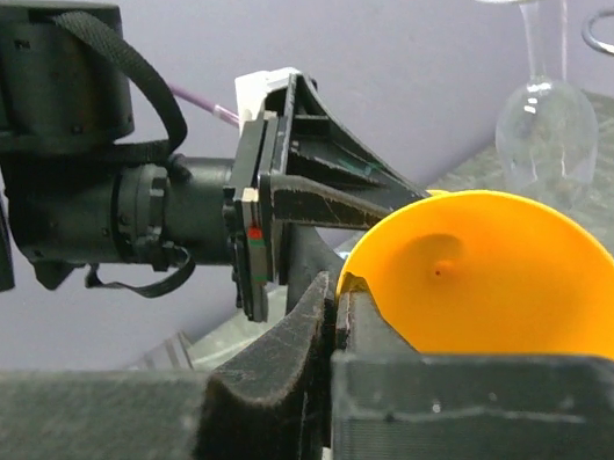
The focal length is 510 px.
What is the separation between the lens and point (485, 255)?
163 mm

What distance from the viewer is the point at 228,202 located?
22.0 centimetres

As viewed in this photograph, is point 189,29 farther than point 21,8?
Yes

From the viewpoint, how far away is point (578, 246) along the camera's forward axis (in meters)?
0.139

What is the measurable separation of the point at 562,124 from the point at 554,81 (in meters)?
0.030

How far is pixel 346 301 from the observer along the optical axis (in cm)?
11.7

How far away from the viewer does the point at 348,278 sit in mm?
137

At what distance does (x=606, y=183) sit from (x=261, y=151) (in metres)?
0.531

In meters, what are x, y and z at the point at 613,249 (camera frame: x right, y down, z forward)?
(0.333, 0.022, 0.513)

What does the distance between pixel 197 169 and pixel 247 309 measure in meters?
0.071

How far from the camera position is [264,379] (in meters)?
0.076

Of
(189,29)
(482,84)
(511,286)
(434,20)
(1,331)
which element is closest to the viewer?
(511,286)

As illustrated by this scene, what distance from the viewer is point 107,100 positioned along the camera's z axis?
0.224 meters

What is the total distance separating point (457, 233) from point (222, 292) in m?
0.551

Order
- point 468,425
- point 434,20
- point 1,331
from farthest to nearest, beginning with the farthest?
point 434,20 > point 1,331 > point 468,425

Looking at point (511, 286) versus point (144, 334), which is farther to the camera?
point (144, 334)

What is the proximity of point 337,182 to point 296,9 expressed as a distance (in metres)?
0.401

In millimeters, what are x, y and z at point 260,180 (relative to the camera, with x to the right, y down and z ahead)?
(-18, -20, 206)

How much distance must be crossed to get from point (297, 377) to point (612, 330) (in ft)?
0.357

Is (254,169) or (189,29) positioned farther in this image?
(189,29)

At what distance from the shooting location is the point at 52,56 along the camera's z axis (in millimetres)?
204

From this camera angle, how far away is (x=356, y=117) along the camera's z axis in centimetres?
64.8

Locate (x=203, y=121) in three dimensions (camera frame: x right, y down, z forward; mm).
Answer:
(-113, -121, 573)
